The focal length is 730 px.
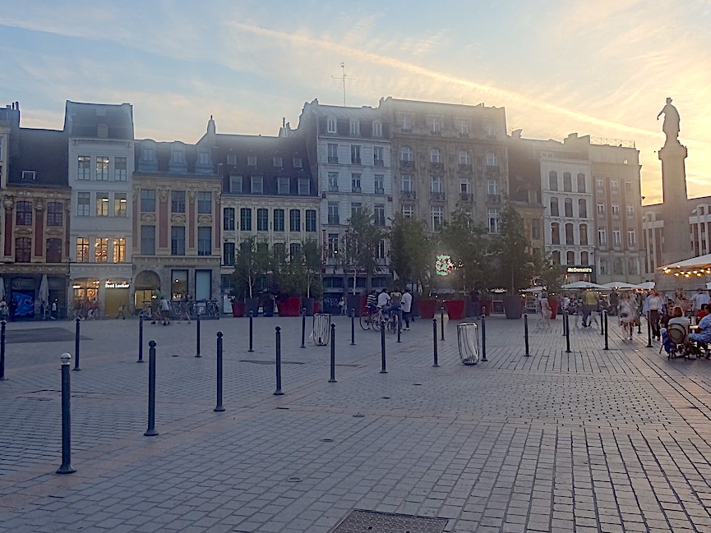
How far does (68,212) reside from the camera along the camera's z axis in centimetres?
5791

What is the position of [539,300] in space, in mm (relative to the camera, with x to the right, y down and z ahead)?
(9839, 1769, 39793)

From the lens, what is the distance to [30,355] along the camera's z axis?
19417 mm

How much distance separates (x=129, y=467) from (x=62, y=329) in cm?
2843

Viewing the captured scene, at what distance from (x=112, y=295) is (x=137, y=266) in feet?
10.4

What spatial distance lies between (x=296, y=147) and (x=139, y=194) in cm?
1687

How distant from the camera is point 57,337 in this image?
27253 millimetres

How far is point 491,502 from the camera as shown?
234 inches

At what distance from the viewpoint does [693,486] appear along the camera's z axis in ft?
21.1

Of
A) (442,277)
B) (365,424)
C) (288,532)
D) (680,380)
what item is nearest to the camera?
(288,532)

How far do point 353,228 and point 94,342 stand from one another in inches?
1368

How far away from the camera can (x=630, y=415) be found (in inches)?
392

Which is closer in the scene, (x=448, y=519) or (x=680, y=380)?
(x=448, y=519)

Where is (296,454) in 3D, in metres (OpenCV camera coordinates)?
(-0.62, 1.96, 7.72)

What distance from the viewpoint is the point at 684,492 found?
6.25m

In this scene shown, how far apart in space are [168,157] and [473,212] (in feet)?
97.6

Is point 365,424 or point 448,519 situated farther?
point 365,424

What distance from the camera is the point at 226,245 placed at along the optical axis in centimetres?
6446

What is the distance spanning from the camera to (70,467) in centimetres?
707

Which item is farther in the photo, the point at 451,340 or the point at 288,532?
the point at 451,340

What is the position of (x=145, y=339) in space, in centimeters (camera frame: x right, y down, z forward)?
(-739, 255, 2557)

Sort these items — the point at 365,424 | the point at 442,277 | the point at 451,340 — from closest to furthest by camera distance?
the point at 365,424 → the point at 451,340 → the point at 442,277

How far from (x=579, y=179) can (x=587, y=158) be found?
101 inches
